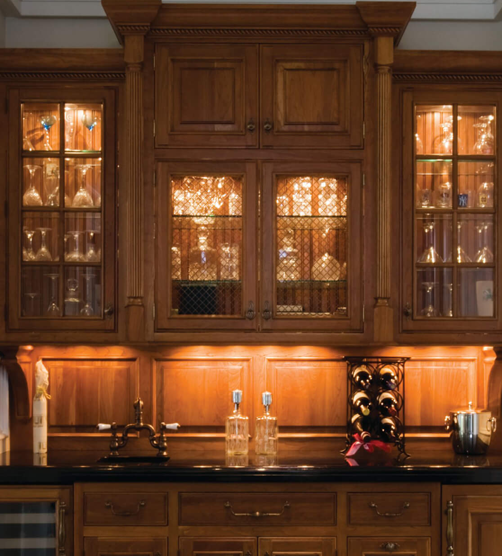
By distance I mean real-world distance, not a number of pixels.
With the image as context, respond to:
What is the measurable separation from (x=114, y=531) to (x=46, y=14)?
2.38 m

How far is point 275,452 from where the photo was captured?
366 centimetres

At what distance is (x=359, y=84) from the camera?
3641 millimetres

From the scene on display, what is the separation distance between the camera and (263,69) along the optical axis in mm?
3651

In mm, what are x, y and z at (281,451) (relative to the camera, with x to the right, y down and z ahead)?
(141, 807, 3891)

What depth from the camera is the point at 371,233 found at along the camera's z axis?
3.61 m

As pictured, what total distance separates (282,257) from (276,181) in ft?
1.07

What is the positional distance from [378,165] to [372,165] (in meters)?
0.03

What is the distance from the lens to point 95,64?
144 inches

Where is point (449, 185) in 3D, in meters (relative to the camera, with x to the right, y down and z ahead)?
(0.86, -0.40, 3.69)

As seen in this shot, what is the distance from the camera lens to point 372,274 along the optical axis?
142 inches

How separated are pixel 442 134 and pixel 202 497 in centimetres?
186

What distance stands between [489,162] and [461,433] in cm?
119

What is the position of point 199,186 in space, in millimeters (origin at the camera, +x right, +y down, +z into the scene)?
(-221, -391, 3651)

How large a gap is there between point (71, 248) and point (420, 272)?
4.96 feet

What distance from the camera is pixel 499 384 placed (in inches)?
150

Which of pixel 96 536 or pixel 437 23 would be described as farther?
pixel 437 23

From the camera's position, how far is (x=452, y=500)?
10.8 ft

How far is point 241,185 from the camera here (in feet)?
12.0
